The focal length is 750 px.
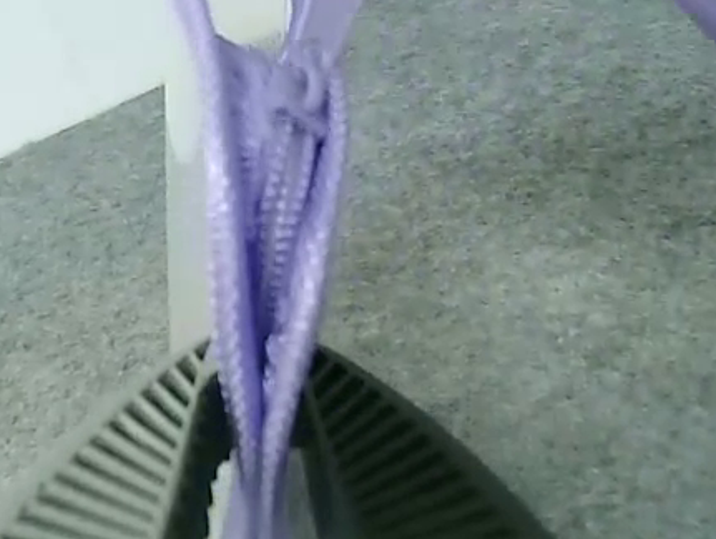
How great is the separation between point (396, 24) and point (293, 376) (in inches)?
17.23

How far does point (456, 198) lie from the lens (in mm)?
382

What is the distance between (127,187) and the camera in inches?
17.16

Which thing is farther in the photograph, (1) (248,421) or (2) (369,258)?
(2) (369,258)

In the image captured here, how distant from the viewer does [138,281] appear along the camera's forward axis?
379mm

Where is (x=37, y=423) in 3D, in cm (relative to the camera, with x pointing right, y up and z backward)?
(-14.2, -6.8, -32.8)

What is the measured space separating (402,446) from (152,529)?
3.4 centimetres

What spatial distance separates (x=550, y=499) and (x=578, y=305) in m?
0.09

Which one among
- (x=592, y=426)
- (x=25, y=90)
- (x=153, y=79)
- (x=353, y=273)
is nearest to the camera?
(x=592, y=426)

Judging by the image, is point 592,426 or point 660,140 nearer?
point 592,426

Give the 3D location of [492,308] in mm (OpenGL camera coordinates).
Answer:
(58, -17, -332)

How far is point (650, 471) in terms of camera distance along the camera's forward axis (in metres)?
0.27

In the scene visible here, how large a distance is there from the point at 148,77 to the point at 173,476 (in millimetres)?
457

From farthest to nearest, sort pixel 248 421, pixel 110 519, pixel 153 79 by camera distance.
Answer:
pixel 153 79 > pixel 248 421 > pixel 110 519

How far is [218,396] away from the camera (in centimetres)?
11.3

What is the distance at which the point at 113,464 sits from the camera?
93mm

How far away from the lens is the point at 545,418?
293 mm

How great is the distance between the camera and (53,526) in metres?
0.08

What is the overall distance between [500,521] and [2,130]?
1.556ft

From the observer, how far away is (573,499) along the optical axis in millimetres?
270

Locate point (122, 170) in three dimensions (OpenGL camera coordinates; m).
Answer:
(-0.144, 0.060, -0.447)

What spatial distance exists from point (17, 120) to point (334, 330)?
11.11 inches

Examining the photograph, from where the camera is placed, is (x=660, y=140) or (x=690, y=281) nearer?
(x=690, y=281)
